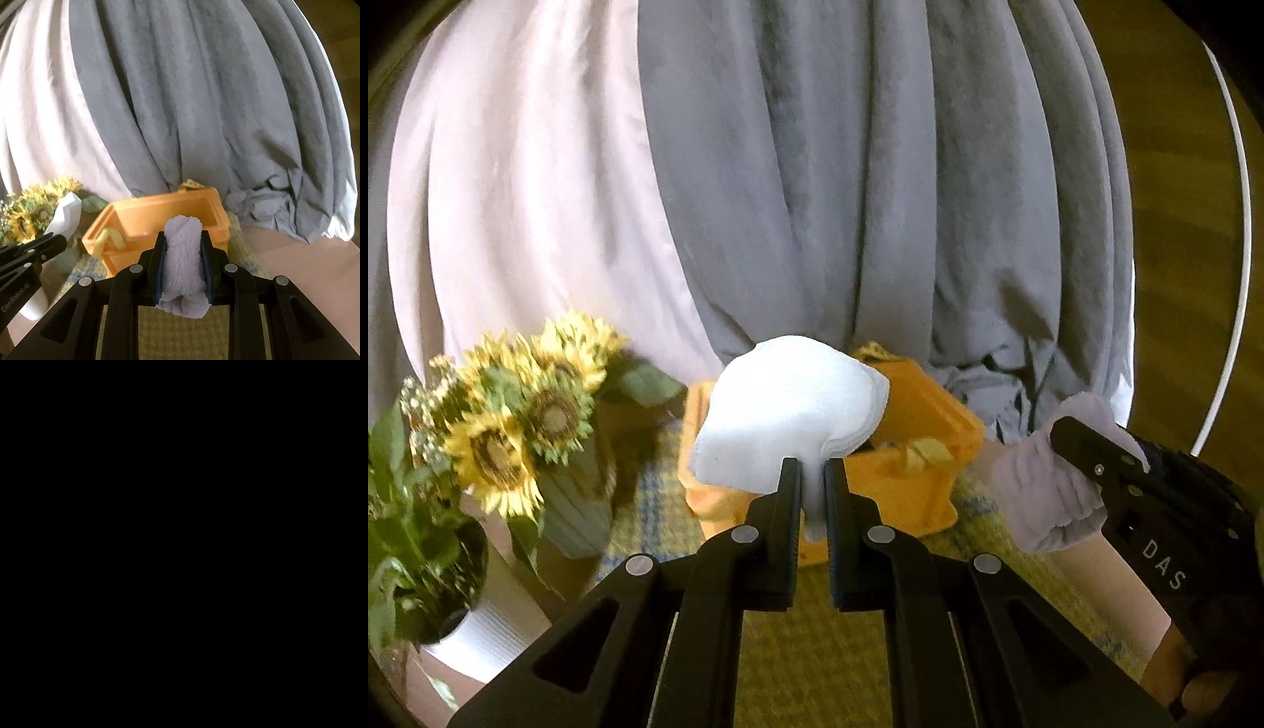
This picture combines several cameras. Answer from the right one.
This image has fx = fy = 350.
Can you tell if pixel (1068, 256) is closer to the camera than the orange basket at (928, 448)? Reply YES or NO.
NO.
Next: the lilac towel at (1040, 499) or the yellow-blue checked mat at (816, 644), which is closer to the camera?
The lilac towel.
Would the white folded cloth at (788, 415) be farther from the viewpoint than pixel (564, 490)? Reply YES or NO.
NO.
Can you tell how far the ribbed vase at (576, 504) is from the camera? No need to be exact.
Approximately 0.28 meters.
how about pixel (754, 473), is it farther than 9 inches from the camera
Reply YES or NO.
NO.
